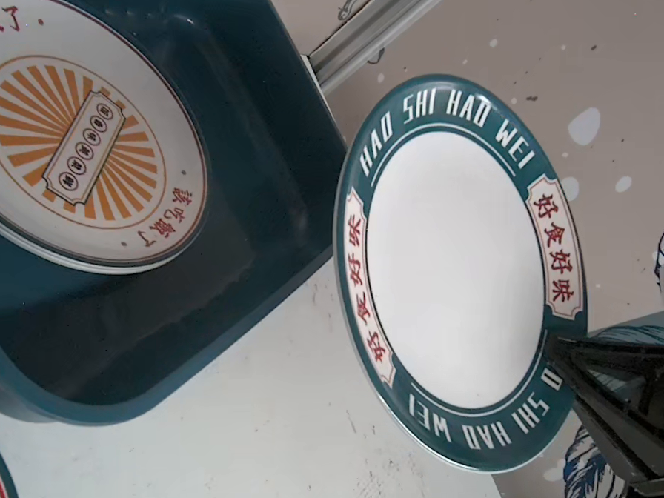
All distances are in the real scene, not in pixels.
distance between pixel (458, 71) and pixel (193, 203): 406 mm
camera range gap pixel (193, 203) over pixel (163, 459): 65 mm
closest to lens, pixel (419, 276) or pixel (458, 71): pixel (419, 276)
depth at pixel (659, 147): 538 mm
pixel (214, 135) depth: 434 mm
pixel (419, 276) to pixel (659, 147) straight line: 419 mm
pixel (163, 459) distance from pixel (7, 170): 175 mm
